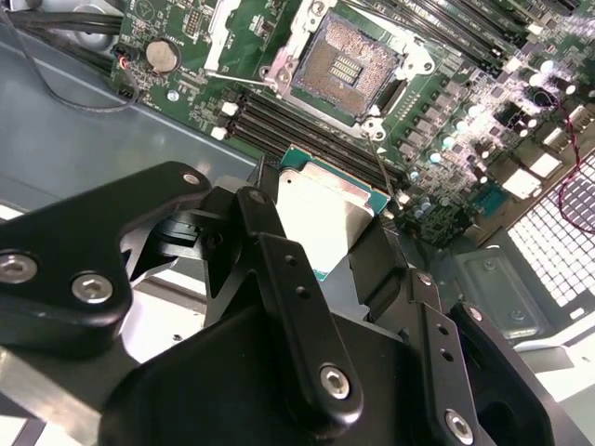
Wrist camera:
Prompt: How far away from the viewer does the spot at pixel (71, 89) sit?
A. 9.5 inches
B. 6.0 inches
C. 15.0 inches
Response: A.

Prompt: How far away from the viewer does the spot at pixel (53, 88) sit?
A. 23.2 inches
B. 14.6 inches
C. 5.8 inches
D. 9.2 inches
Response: D.

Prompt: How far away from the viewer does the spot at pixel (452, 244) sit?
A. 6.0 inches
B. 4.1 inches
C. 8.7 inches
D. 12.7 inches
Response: D.

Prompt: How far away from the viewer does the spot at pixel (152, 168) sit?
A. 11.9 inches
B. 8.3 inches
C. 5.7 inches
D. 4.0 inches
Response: D.

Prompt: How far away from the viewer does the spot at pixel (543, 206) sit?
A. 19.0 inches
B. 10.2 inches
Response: B.

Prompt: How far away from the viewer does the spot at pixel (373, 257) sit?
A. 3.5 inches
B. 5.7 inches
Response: B.

